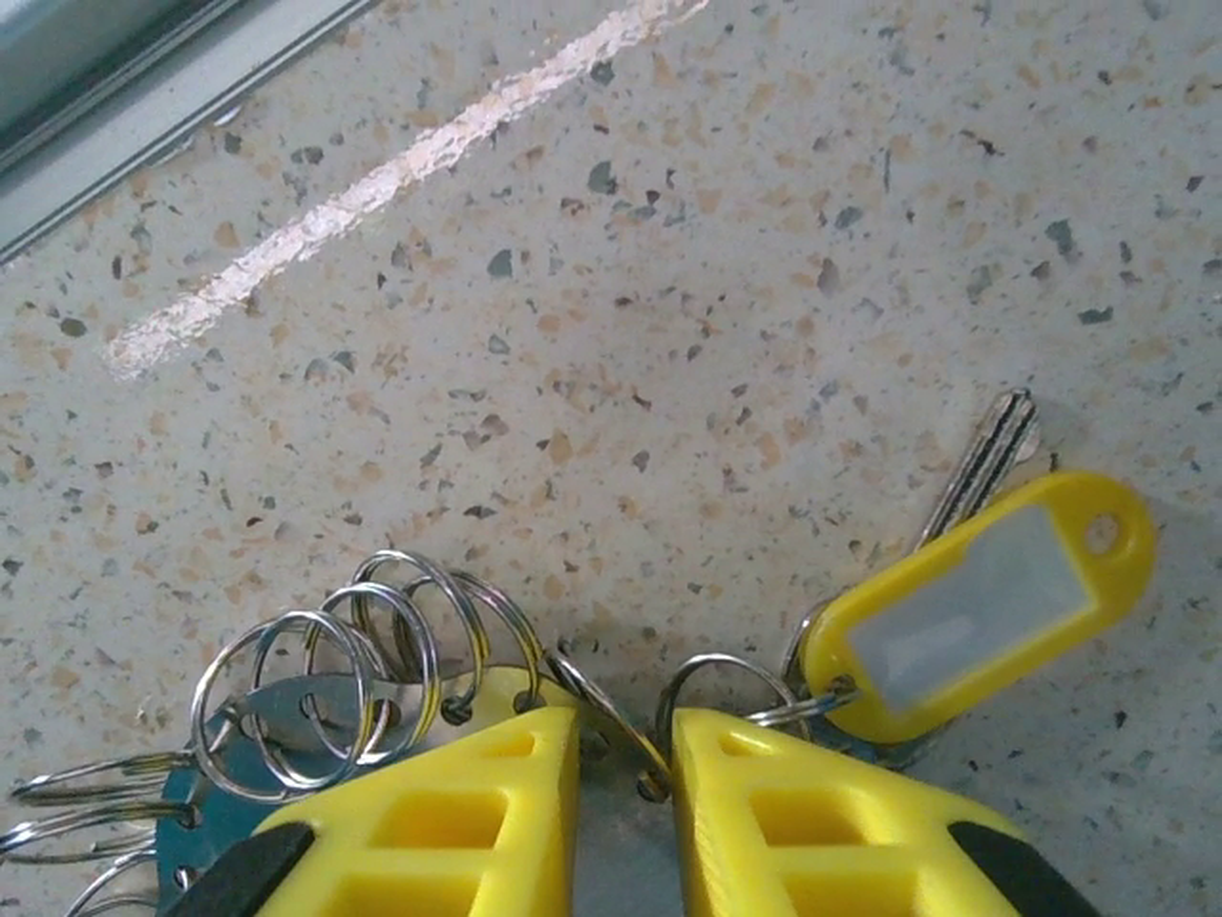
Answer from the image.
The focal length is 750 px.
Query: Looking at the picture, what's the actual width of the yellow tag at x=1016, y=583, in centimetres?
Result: 2.2 cm
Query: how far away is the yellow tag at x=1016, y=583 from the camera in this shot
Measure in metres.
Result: 0.096 m
